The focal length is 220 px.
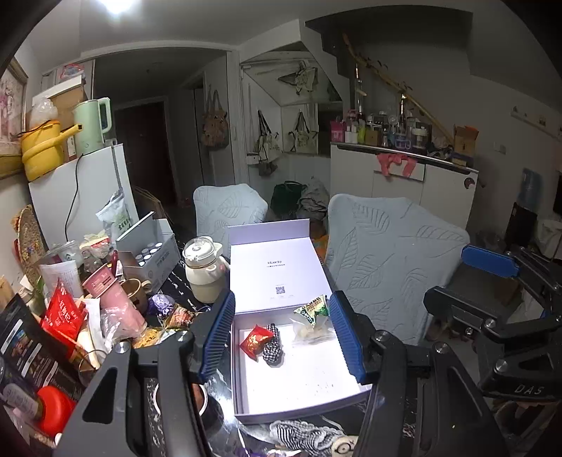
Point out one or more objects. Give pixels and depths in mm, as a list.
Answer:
- black-and-white checked scrunchie [273,345]: 382 mm
- open white box [302,390]: 312 mm
- green label [314,323]: 398 mm
- crumpled red packet [255,341]: 379 mm

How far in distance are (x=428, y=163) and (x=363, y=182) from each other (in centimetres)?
53.6

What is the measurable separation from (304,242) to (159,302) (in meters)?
0.42

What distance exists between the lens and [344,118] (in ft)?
5.27

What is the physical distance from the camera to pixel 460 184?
39.55 inches

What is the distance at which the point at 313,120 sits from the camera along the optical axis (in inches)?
92.41

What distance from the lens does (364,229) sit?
0.61m

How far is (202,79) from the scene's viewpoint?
6.366 feet

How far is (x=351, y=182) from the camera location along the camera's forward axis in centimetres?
159.9

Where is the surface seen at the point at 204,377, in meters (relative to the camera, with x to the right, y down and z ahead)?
(-0.027, 0.050, 0.062)

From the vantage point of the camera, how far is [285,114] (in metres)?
2.10

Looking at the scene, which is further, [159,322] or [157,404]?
[159,322]

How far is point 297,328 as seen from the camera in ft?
1.36

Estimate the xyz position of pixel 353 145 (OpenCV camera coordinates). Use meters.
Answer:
(0.558, -0.706, 1.468)

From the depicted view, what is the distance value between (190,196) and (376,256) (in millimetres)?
3397

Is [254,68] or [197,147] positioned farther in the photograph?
[197,147]

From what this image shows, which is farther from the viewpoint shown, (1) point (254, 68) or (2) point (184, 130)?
(2) point (184, 130)

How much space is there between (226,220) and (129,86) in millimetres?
2655
